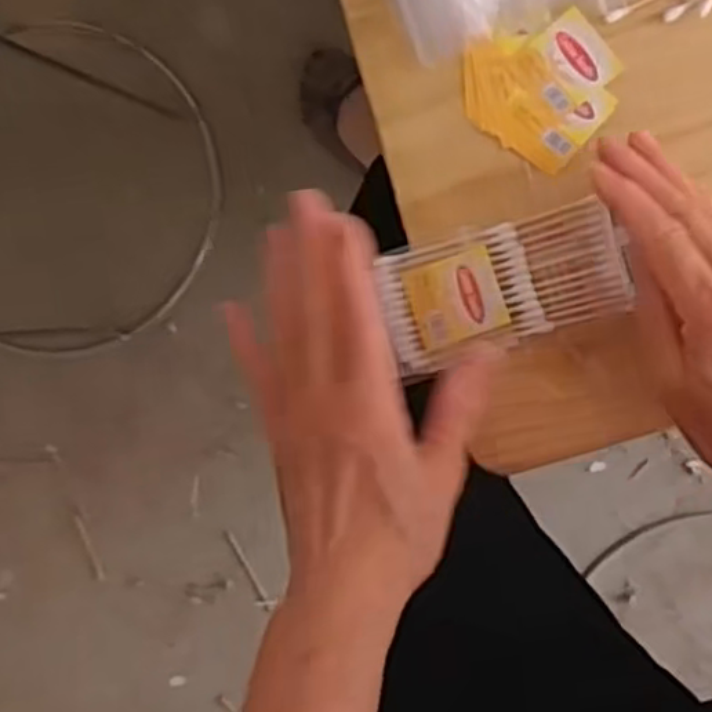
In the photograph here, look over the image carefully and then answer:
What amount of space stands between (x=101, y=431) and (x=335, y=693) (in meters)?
0.703

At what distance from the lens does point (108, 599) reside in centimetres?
102.3

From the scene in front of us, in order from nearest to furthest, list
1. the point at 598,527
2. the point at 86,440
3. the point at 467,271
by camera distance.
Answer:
the point at 467,271, the point at 598,527, the point at 86,440

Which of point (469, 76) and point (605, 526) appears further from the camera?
point (605, 526)

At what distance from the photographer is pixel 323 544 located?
38.7 centimetres

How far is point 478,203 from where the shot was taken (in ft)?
1.455

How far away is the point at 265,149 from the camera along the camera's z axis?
3.156 feet

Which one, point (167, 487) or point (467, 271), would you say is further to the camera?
point (167, 487)

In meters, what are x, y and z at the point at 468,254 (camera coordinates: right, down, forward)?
(0.054, -0.048, 0.437)

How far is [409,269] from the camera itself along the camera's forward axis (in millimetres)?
445

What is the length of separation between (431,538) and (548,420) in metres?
0.091

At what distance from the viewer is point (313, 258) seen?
40.4cm

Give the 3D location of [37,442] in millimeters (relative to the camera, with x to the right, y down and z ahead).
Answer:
(-317, 84, 1036)

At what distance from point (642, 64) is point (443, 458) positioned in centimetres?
20.7

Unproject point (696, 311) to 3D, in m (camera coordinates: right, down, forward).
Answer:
(0.134, -0.018, 0.353)

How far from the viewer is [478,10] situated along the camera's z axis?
42.7cm

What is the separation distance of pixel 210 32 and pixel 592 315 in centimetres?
67.0

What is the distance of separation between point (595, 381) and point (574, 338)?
0.022 m

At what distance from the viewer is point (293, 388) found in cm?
40.7

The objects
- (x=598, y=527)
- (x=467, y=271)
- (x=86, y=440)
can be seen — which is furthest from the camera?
(x=86, y=440)

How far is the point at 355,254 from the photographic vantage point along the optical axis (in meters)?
0.399

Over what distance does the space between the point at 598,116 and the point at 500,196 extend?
2.38 inches

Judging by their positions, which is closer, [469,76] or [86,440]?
[469,76]
